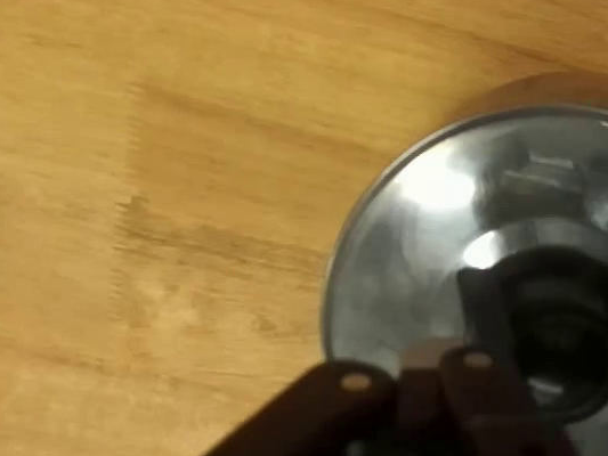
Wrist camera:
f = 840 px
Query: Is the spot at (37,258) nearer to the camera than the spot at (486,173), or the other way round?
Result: spot at (486,173)
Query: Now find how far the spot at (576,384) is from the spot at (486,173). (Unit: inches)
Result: 1.9
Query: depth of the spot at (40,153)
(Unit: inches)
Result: 13.6
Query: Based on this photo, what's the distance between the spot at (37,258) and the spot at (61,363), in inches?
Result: 1.9
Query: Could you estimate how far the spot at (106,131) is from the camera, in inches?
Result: 13.2
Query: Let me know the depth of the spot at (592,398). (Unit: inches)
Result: 6.1
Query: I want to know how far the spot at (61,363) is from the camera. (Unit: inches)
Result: 14.9
